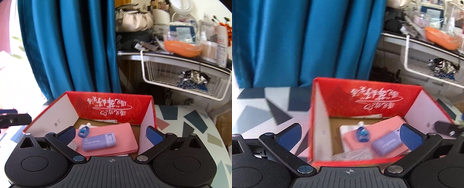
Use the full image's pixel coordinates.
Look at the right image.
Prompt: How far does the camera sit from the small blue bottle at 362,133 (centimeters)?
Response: It's roughly 32.8 centimeters from the lens.

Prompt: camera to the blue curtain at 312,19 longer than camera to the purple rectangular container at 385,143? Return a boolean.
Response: true

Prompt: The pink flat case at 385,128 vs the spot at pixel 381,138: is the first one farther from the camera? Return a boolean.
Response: true

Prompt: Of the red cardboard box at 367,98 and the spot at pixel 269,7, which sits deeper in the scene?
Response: It's the red cardboard box at 367,98.

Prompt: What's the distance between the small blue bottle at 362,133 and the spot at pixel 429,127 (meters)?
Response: It's about 0.180 meters.

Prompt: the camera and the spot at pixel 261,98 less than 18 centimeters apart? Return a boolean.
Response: false

